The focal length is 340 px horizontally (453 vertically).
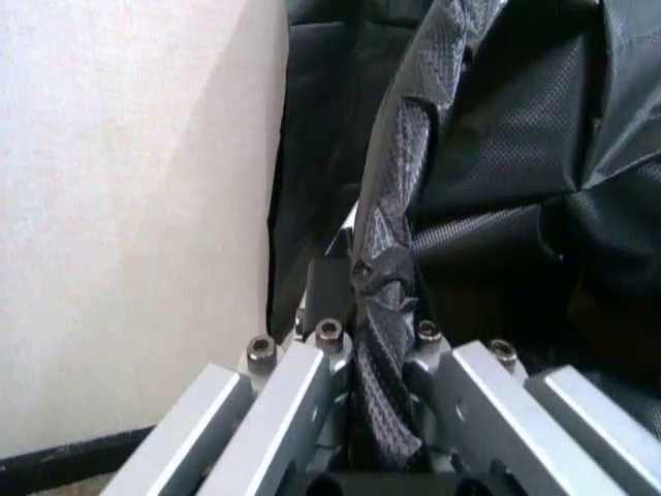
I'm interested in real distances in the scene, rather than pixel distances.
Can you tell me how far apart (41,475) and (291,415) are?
0.51 m

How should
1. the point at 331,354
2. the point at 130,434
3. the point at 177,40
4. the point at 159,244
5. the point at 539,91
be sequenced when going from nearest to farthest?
the point at 331,354 < the point at 539,91 < the point at 177,40 < the point at 159,244 < the point at 130,434

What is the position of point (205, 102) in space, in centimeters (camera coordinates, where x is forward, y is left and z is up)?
(29.3, 11.0, 9.8)

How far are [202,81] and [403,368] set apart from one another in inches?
10.56

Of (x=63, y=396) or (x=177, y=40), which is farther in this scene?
(x=63, y=396)

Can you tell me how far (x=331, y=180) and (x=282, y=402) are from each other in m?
0.26

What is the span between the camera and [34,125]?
0.26 m

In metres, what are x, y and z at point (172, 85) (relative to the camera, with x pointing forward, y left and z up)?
(0.279, 0.132, 0.105)

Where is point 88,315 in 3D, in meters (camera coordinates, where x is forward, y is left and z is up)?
(0.342, 0.249, -0.049)

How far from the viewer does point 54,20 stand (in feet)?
0.78

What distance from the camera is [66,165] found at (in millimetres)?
279

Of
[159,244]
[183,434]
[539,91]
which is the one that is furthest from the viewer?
[159,244]

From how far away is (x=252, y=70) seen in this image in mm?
295

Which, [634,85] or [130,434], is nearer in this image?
[634,85]

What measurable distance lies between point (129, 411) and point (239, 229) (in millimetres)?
232

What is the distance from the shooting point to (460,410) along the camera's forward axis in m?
0.08

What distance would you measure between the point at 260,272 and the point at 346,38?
0.21 meters

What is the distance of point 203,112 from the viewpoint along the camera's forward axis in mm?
296

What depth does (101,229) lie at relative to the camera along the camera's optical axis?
310 millimetres

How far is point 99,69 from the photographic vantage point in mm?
258

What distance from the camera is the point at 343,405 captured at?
0.09 metres

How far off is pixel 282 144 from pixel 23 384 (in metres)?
0.35
